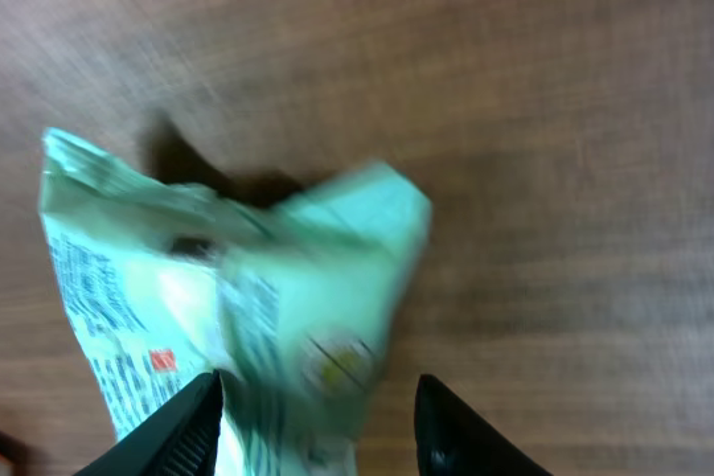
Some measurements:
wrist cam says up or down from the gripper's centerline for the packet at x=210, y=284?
Up.
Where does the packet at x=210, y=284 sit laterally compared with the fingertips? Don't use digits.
Left two centimetres.
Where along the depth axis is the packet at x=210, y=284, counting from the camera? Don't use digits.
Nine centimetres.
